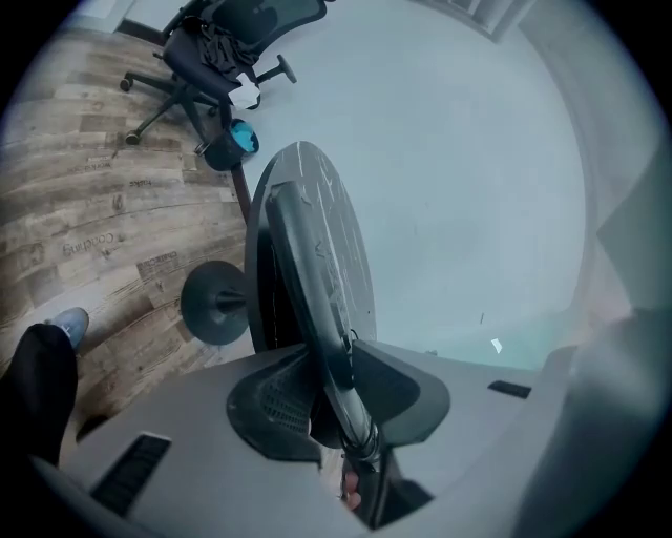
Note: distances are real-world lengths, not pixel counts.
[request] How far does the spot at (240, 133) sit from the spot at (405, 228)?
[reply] About 40.9in
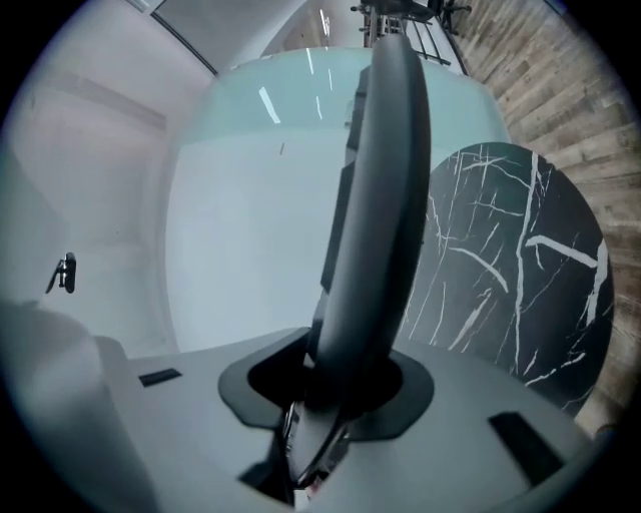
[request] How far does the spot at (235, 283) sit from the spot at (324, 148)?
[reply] About 38.4in
